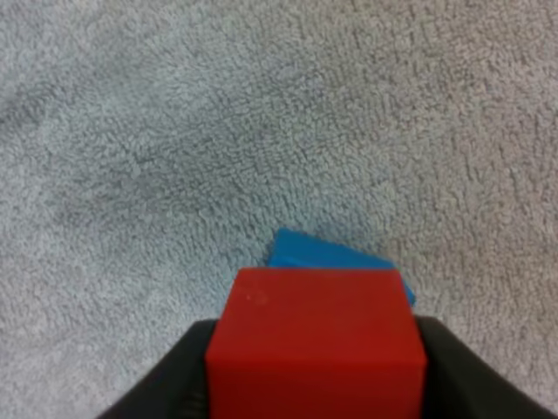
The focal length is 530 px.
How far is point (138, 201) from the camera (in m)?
0.17
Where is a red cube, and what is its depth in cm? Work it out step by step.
Position in the image: (320, 344)
Opposite edges: (210, 343), (420, 343)
Span in the image = 420 - 210 = 210 px
Real span ≈ 3.9 cm
Distance = focal length · real span / span in the image = 530 · 3.9 / 210 = 9.8 cm
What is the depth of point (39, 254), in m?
0.17
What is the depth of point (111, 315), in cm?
17.7
